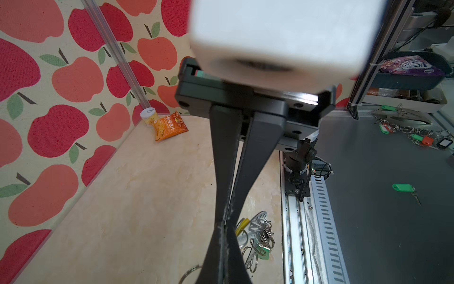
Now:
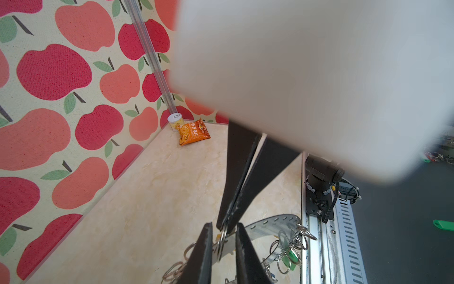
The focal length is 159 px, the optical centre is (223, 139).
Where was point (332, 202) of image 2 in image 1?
[307, 180]
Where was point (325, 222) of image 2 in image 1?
[301, 201]
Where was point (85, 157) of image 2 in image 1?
[45, 166]
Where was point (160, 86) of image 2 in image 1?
[127, 79]
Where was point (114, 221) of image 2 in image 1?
[89, 230]
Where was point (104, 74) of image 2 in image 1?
[56, 69]
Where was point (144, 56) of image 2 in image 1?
[104, 46]
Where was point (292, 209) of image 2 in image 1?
[272, 191]
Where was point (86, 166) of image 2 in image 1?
[48, 176]
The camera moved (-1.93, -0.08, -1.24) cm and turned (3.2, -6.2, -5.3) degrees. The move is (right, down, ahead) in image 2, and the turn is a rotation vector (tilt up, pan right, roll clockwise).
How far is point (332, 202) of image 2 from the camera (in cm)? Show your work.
In image 1: (307, 180)
Lens distortion: small
With the camera's turn undone = (307, 180) rotated by (-3.2, 6.2, 5.3) degrees = (327, 202)
Parallax in x = 327 - 332 = -5 px, too small to triangulate
Depth ≈ 46.2 cm
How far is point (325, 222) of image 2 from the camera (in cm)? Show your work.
In image 1: (301, 201)
Lens distortion: small, but non-square pixels can throw off triangulation
Depth ≈ 43.5 cm
